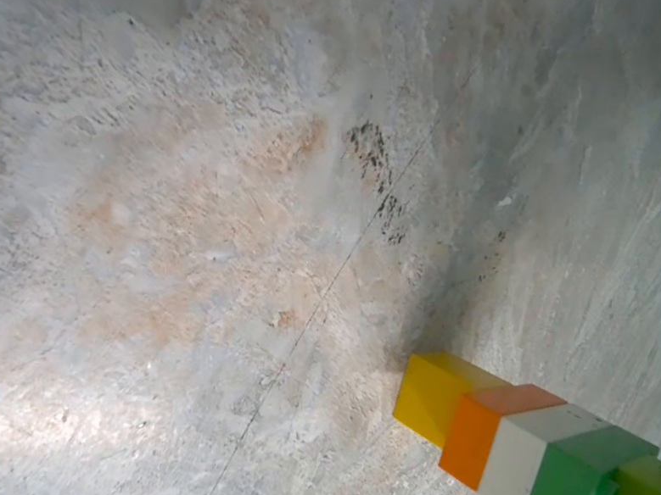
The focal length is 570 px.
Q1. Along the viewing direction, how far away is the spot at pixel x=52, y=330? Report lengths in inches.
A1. 6.0 in

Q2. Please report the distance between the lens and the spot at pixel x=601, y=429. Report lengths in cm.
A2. 23.8 cm

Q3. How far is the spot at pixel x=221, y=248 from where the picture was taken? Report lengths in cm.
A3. 18.5 cm

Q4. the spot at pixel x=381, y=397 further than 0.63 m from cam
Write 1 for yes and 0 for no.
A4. 0

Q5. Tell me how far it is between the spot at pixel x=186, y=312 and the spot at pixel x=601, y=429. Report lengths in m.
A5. 0.174 m

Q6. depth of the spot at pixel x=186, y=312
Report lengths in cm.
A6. 18.2 cm

